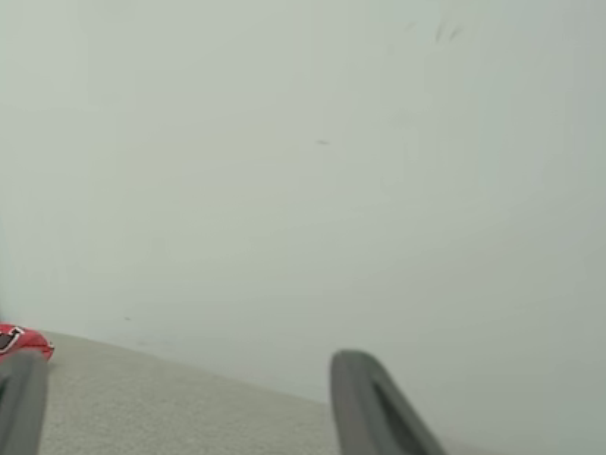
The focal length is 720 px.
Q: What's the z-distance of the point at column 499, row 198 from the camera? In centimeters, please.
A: Estimated at 61.2 cm.
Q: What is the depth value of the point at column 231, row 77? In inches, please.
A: Close to 28.4 in.
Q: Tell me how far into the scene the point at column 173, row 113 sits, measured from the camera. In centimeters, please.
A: It's about 76.5 cm away.
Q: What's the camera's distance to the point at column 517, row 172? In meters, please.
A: Somewhere near 0.603 m.
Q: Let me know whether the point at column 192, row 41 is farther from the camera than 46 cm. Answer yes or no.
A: Yes
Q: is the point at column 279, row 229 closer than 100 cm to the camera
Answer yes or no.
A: Yes
